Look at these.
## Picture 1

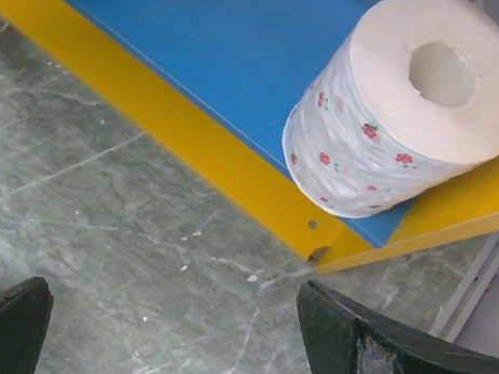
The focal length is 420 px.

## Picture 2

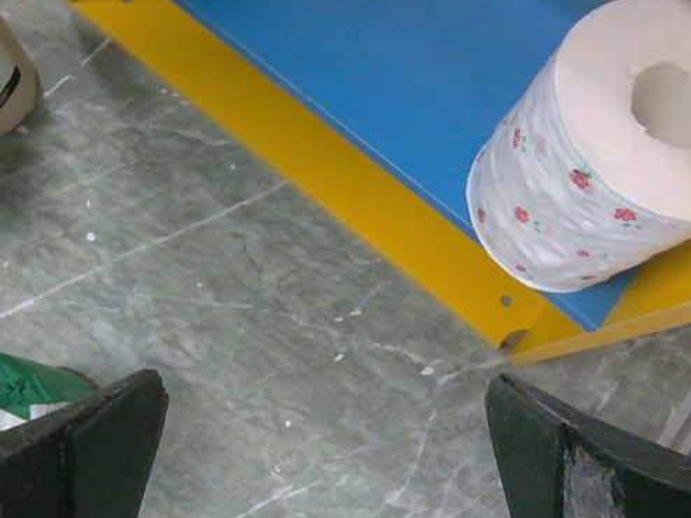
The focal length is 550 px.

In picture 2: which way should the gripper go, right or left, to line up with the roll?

Right.

